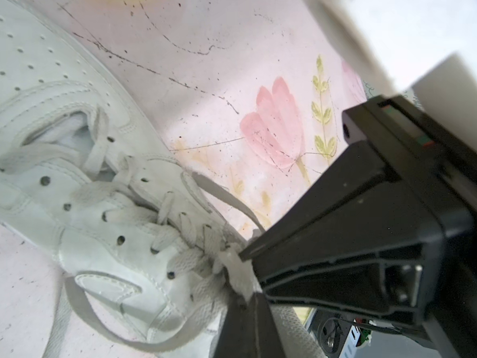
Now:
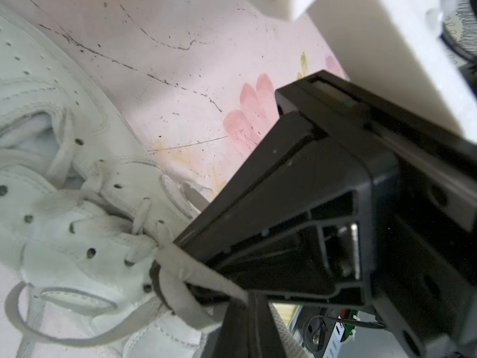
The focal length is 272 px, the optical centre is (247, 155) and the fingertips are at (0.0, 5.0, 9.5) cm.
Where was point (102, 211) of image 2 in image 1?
[131, 202]
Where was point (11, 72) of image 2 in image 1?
[52, 75]
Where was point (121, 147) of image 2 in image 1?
[146, 145]
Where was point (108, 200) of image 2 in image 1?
[136, 192]
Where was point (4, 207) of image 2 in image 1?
[47, 195]
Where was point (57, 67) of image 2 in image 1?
[91, 72]
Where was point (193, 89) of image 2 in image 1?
[211, 92]
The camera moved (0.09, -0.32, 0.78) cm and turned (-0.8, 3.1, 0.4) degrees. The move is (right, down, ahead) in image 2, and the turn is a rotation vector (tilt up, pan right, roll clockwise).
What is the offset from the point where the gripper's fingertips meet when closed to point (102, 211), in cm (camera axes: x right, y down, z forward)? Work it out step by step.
Match in image 1: (131, 202)
Lens distortion: small
With the camera's turn undone = (131, 202) rotated by (0.8, -3.1, -0.4) degrees = (114, 200)
Parallax in x = 114 - 102 = 12 px
Pixels from centre = 114 - 247 = -133 px
Depth = (focal length × move right - pixels from centre × move ahead) / parallax = (272 × 0.09 - (-133) × 0.78) / 12 = (24.48 - (-103.74)) / 12 = 128.22 / 12 = 10.7 cm
Right of the camera = (x - centre x) × depth / focal length = (102 - 247) × 10.7 / 272 = -5.7 cm
Down from the camera = (y - centre y) × depth / focal length = (211 - 155) × 10.7 / 272 = 2.2 cm
Offset = (right, down, depth) - fingertips = (-5.7, 2.2, 10.7) - (0.0, 5.0, 9.5) = (-5.7, -2.8, 1.2) cm
Between the fingers? no
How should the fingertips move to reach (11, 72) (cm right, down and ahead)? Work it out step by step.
Match in image 1: (52, 75)
Lens distortion: small
With the camera's turn undone = (52, 75) rotated by (0.8, -3.1, -0.4) degrees = (27, 69)
Parallax in x = 27 - 11 = 16 px
Pixels from centre = 27 - 247 = -220 px
Depth = (focal length × move right - pixels from centre × move ahead) / parallax = (272 × 0.09 - (-220) × 0.78) / 16 = (24.48 - (-171.6)) / 16 = 196.08 / 16 = 12.3 cm
Right of the camera ≈ -10.7 cm
Down from the camera ≈ -3.5 cm
Offset = (right, down, depth) - fingertips = (-10.7, -3.5, 12.3) - (0.0, 5.0, 9.5) = (-10.7, -8.5, 2.8) cm
Between the fingers? no
